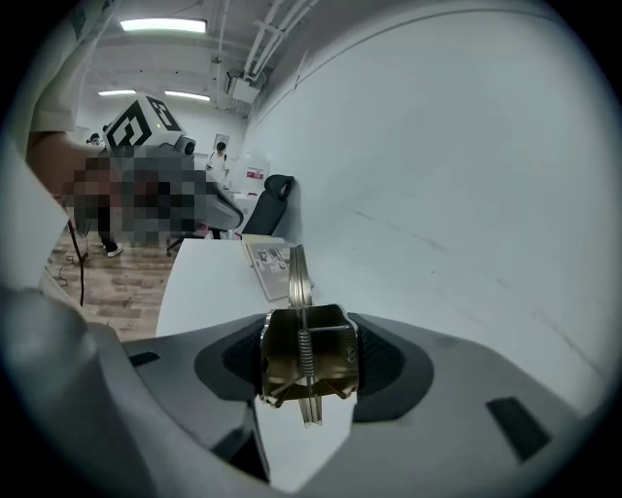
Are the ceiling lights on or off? On
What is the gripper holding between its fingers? A metal spring clip
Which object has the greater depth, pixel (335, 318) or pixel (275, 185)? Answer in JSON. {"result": "pixel (275, 185)"}
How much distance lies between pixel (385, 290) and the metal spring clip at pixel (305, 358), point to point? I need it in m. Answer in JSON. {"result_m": 0.444}
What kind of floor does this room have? Wood-look planks
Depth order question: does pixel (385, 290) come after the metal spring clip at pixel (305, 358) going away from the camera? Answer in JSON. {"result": true}
